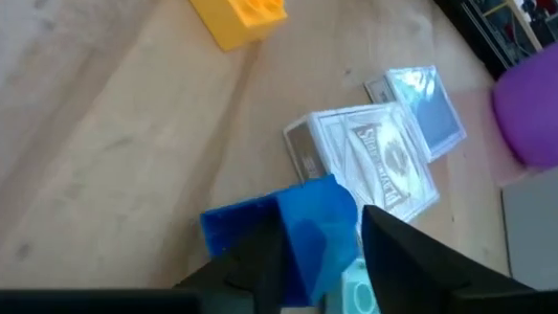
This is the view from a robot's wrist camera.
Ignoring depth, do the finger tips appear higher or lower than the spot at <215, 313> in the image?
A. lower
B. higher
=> B
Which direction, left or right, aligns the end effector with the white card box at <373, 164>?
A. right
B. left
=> A
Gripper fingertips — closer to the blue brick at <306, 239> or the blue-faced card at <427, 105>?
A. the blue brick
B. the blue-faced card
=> A
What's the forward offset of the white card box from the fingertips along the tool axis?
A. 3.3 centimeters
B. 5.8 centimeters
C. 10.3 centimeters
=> B
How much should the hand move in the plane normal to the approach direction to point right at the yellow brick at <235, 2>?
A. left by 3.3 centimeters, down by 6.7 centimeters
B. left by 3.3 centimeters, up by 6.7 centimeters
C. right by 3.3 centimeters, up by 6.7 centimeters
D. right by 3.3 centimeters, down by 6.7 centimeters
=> B
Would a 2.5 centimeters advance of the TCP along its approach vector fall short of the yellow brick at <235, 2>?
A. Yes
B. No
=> A
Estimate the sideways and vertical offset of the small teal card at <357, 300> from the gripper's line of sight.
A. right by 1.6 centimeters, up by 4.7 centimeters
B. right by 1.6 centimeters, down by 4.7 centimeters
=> B
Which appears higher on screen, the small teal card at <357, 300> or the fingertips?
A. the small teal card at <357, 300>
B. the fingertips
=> B
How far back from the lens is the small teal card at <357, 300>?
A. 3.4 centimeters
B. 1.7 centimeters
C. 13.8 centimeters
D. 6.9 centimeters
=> C
